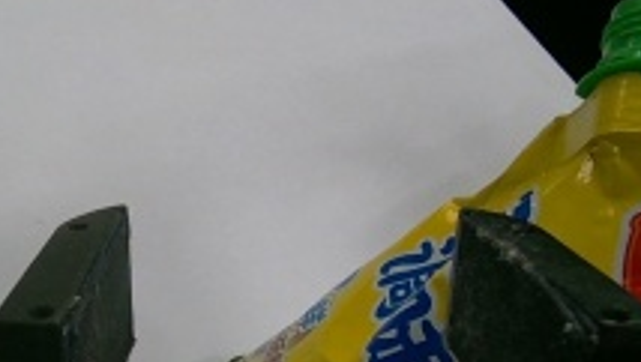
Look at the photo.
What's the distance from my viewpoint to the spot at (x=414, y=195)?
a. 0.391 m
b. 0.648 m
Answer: a
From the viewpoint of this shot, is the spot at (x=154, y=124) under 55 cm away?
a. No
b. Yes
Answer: b
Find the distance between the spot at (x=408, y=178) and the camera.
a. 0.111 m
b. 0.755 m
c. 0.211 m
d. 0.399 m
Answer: d
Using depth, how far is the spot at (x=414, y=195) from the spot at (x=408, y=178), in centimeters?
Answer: 1.3 cm.
